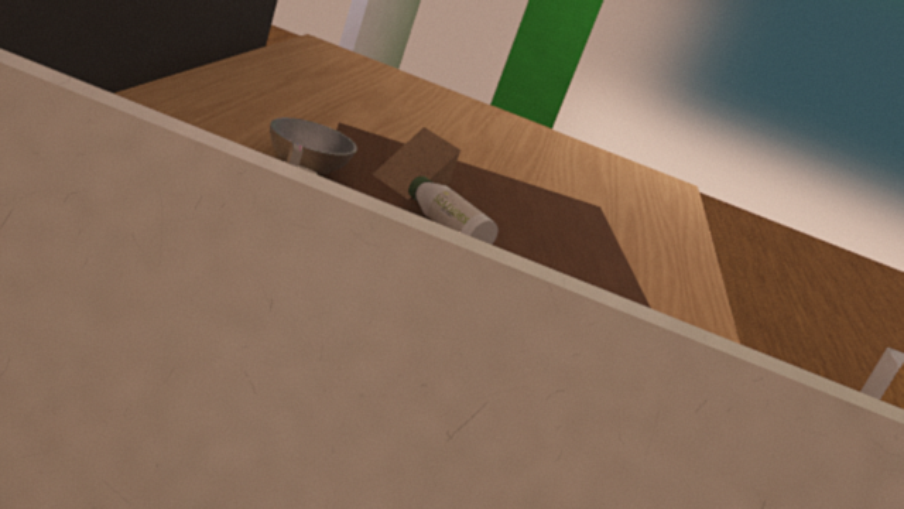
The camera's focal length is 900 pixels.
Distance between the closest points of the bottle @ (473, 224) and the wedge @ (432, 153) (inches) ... 0.3
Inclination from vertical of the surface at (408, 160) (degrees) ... 44
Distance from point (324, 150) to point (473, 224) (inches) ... 9.3
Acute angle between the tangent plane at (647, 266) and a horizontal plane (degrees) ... 0
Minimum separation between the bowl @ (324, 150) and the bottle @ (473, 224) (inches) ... 3.0
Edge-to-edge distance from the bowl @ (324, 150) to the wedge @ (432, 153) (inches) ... 2.0
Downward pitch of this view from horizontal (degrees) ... 22
